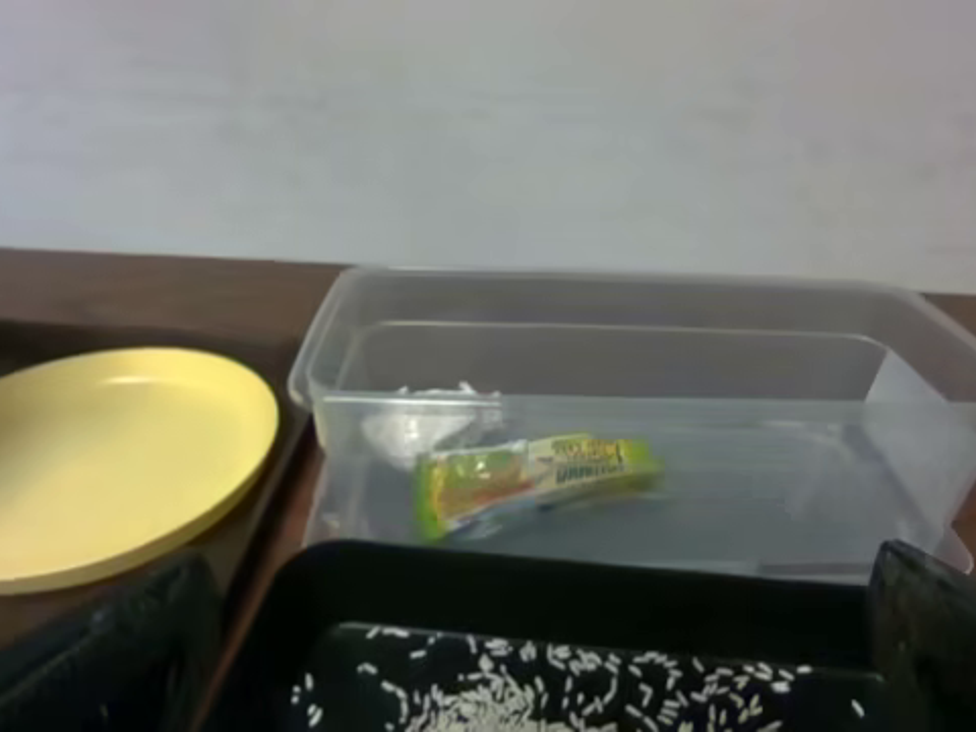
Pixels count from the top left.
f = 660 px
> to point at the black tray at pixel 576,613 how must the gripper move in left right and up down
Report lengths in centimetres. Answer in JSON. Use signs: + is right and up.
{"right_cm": 1.9, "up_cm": -13.4}
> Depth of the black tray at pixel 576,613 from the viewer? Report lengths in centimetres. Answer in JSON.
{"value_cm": 26.9}
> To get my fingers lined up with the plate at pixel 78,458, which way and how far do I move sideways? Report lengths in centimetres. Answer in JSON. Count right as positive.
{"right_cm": -24.6}
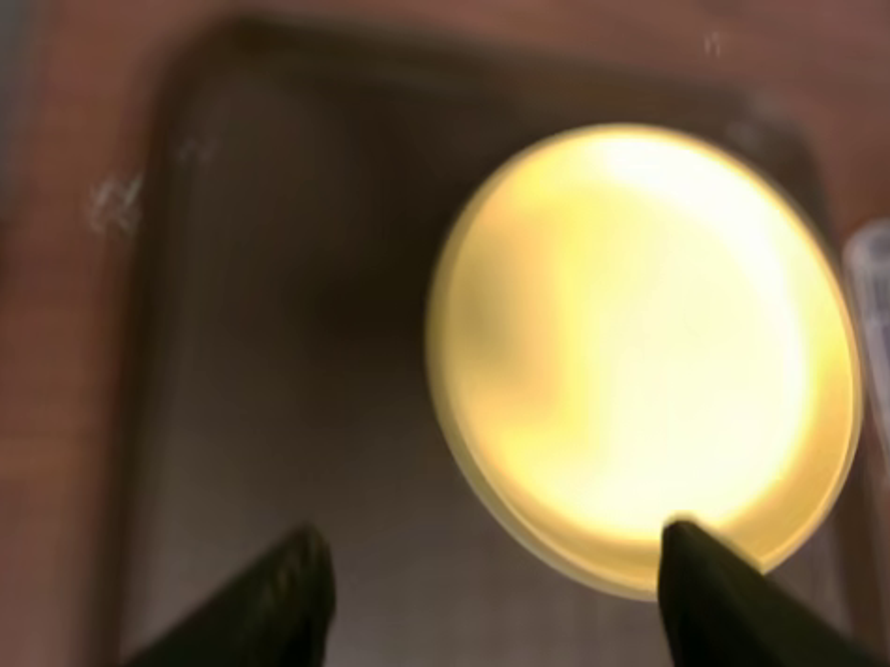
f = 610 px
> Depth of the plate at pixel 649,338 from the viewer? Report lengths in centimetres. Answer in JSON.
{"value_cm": 25.8}
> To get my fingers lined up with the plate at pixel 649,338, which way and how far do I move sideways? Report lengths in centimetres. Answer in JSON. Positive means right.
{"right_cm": 7.0}
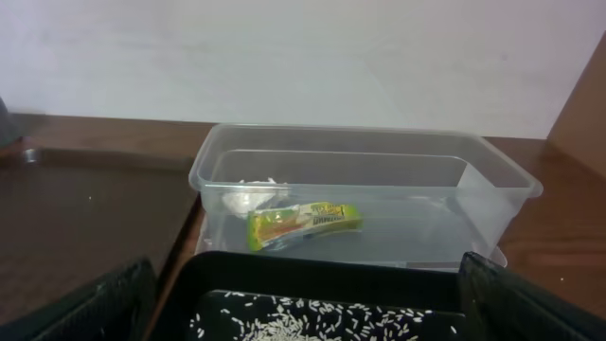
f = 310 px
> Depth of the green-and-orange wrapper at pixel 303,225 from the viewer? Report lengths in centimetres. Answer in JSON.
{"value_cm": 31.3}
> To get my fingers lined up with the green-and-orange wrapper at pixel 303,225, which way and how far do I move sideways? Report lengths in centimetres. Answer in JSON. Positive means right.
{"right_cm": 0.2}
